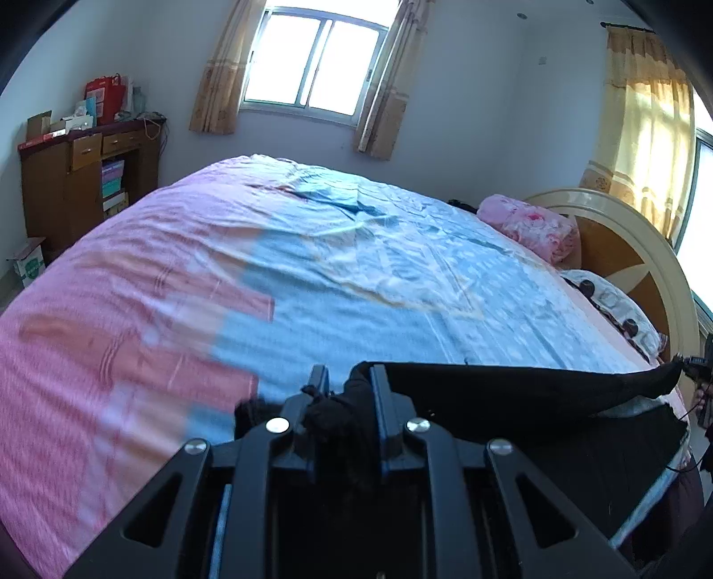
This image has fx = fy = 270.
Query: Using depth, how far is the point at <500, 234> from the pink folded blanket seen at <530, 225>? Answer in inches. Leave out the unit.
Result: 8.1
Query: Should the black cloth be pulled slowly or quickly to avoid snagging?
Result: Slowly
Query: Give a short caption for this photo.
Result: Gripper holding black cloth beside a bed
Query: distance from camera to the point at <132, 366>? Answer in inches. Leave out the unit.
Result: 6.5
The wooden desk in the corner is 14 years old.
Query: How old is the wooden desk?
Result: The wooden desk is 14 years old.
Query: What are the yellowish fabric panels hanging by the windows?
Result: Curtains
